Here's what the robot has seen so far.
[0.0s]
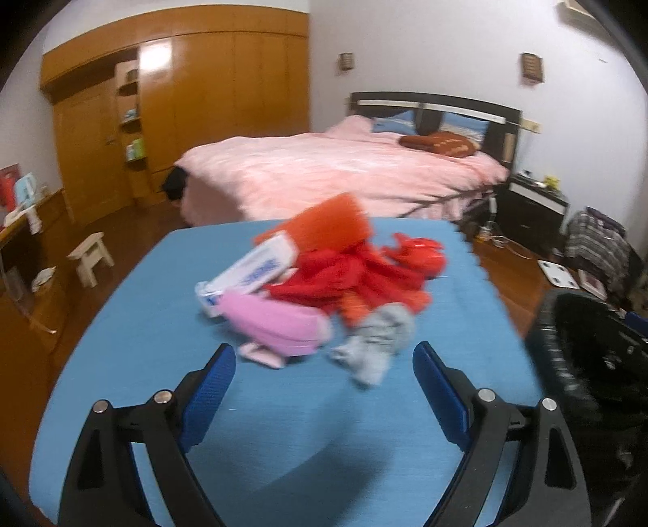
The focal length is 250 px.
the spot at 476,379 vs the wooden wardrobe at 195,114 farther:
wooden wardrobe at 195,114
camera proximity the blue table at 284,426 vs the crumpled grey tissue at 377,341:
blue table
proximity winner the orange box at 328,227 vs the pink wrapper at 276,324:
pink wrapper
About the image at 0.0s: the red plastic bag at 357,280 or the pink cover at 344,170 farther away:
pink cover
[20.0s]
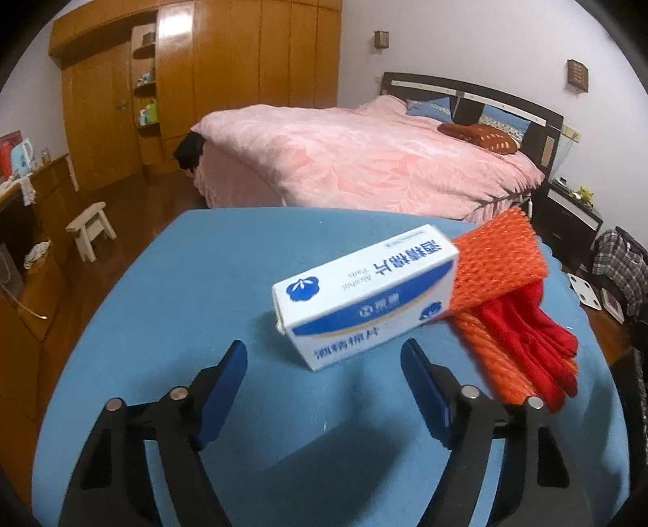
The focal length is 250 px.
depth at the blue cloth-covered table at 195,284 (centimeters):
20.9
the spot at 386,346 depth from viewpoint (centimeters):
16.9
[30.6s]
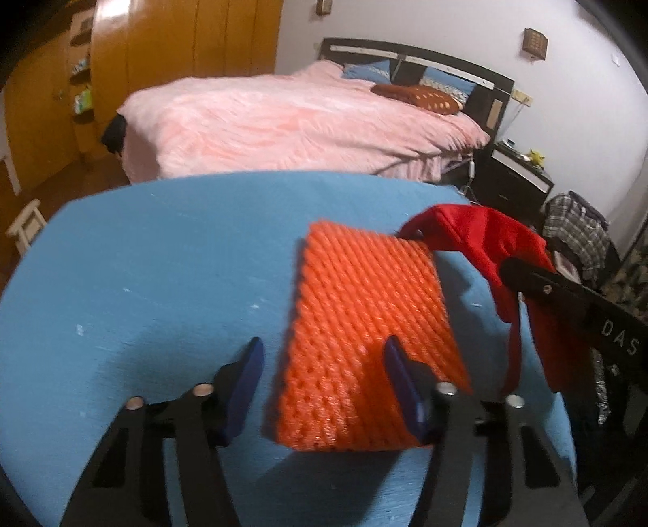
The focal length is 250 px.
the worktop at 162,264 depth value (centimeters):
15.8
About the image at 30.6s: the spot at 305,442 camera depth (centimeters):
8.8
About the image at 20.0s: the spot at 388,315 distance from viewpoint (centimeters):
13.8
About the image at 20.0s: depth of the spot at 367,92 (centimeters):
236.3
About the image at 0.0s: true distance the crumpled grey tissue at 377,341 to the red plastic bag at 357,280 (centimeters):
6.8
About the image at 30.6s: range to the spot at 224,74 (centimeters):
199.9
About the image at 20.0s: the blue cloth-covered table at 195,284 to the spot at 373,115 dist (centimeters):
212.7
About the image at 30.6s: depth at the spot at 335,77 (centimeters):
154.1
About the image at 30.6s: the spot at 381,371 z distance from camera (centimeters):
11.2
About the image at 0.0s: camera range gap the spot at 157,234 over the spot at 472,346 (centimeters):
145.9
